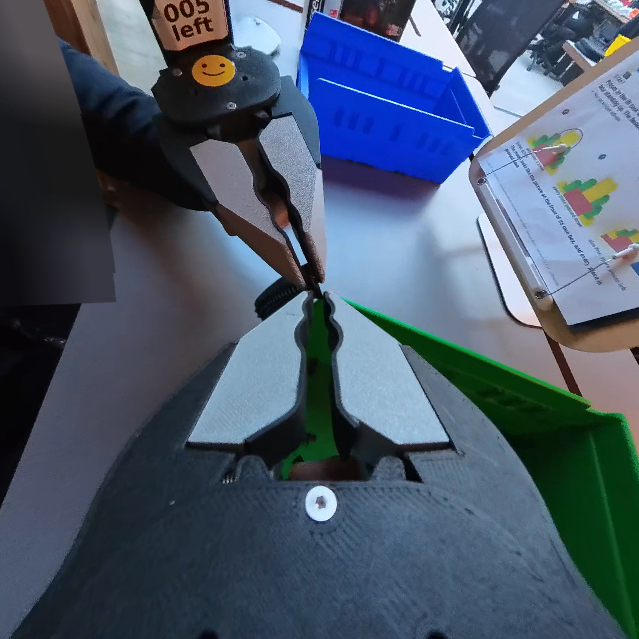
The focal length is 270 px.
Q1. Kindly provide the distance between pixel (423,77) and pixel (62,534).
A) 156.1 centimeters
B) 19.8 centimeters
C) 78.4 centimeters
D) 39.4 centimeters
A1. C

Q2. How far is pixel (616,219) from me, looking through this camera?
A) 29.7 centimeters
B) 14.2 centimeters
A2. A

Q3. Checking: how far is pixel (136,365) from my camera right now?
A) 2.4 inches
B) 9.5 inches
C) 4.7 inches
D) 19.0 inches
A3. B

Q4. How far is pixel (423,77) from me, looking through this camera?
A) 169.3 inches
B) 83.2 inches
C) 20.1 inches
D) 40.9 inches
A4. C

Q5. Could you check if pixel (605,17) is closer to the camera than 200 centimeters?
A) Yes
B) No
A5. B

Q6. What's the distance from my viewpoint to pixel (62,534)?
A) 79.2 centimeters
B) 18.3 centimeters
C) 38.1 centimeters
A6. B

